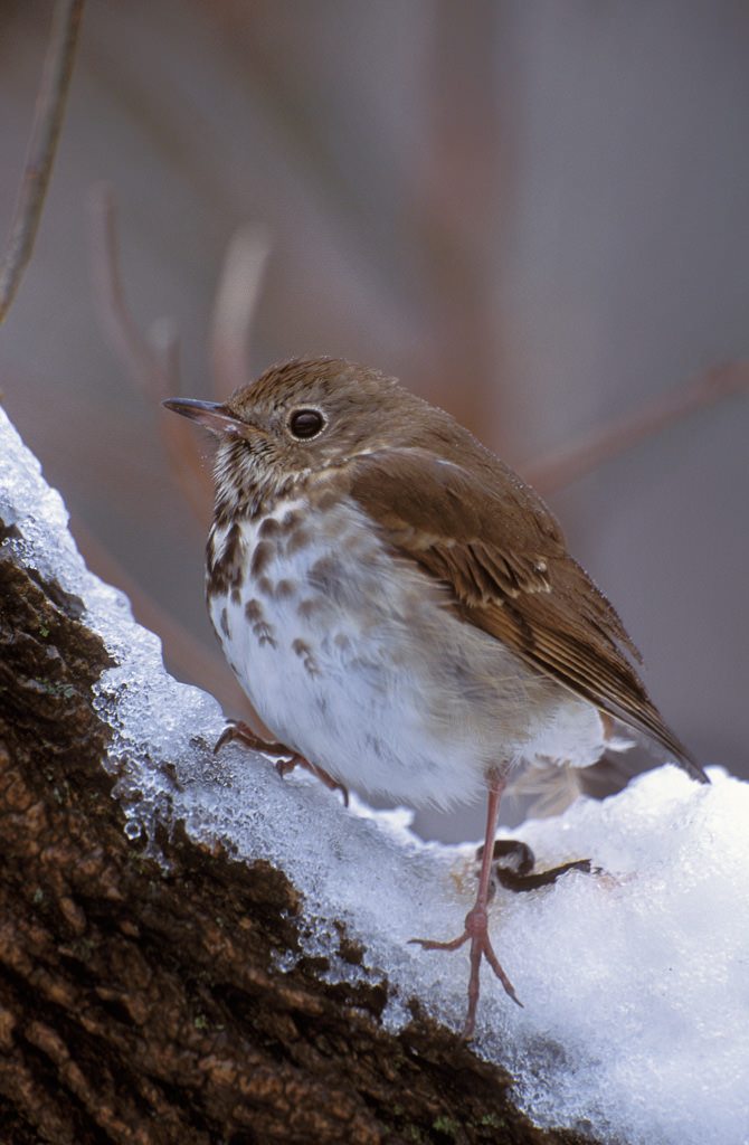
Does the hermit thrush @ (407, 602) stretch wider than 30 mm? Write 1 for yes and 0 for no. 1
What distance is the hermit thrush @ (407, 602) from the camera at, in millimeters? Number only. 290
